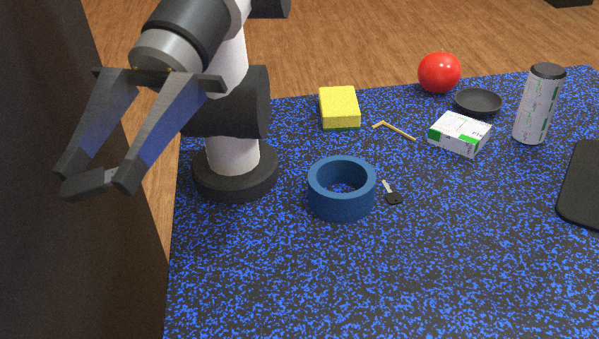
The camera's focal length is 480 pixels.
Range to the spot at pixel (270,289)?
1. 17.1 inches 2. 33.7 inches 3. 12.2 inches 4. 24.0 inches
4
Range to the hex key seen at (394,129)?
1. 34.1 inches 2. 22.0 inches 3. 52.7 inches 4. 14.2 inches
1
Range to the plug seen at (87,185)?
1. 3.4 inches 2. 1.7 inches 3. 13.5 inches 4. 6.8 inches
3
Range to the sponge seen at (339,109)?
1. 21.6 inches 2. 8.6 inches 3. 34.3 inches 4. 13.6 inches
3
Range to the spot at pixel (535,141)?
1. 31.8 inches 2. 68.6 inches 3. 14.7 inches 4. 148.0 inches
1
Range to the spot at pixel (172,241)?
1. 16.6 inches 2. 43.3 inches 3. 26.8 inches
3
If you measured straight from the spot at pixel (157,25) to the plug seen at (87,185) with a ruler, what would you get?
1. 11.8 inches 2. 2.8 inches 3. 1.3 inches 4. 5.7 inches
4
